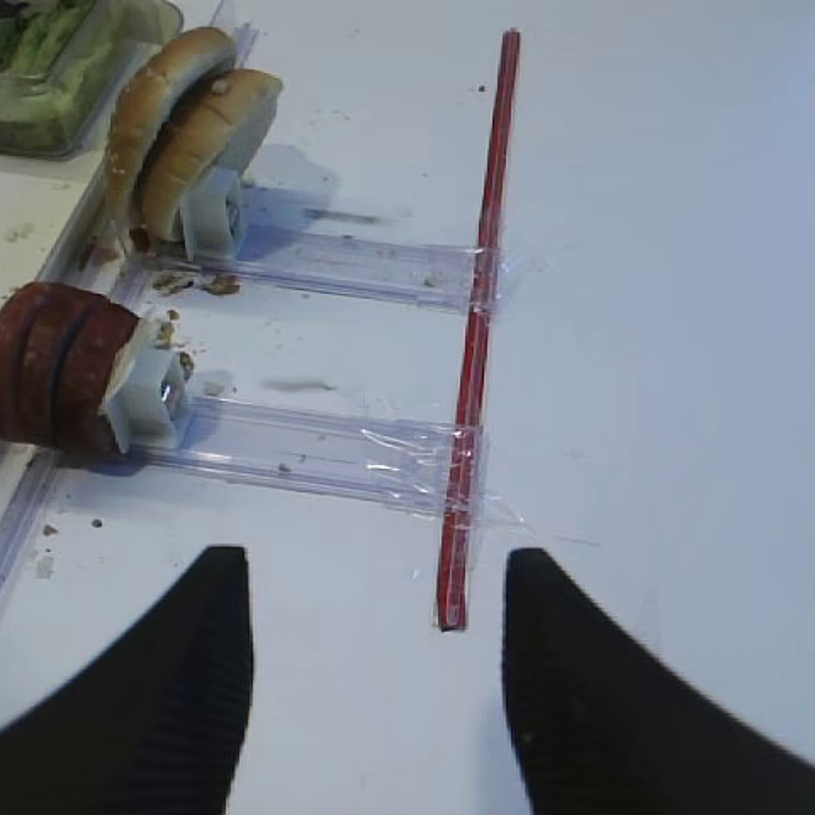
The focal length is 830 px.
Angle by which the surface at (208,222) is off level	84 deg
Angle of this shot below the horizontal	54 deg
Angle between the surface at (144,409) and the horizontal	88 deg
